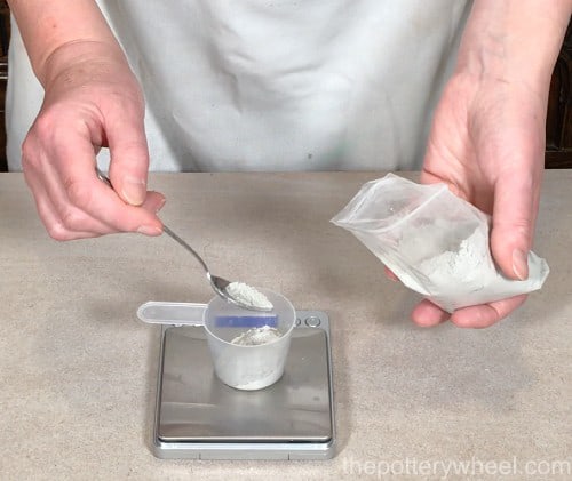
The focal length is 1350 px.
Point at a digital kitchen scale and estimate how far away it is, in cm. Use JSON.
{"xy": [244, 411], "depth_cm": 82.2}
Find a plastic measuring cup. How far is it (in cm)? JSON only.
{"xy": [231, 328], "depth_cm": 85.8}
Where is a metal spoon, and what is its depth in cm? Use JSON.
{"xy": [212, 279], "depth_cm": 88.7}
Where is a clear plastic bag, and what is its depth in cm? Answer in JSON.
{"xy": [433, 242], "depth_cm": 82.2}
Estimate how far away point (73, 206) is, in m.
0.823
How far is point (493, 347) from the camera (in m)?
0.892
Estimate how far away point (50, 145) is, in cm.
82.6
